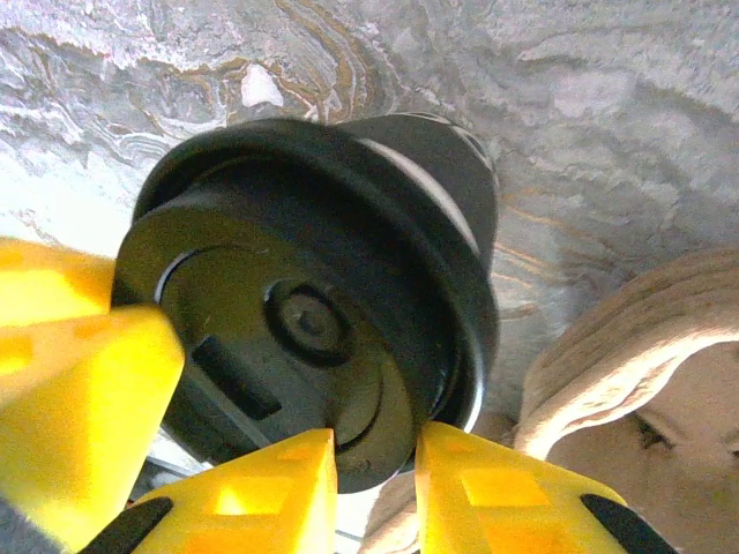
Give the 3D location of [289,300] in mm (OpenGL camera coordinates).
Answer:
(-14, -4, -79)

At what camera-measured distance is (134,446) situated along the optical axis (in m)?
0.080

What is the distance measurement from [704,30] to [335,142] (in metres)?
0.131

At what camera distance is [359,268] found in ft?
0.231

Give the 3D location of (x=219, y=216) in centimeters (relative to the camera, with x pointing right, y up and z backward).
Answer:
(-2.5, 1.0, -7.3)

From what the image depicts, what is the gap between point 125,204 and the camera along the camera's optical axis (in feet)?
0.861

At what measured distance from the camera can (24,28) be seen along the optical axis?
0.232 meters

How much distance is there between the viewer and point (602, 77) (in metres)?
0.149

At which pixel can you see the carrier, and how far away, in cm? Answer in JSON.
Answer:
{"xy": [647, 369], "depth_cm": 11.3}

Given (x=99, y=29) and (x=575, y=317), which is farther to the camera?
(x=99, y=29)

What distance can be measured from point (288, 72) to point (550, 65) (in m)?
0.104

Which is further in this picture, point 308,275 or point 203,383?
point 203,383

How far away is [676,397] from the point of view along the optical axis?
0.156m

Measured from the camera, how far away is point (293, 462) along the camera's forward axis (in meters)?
0.075

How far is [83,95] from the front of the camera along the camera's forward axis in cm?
23.8

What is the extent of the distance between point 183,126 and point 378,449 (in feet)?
0.648

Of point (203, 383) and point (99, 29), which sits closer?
point (203, 383)

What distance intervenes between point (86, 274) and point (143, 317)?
0.026 m
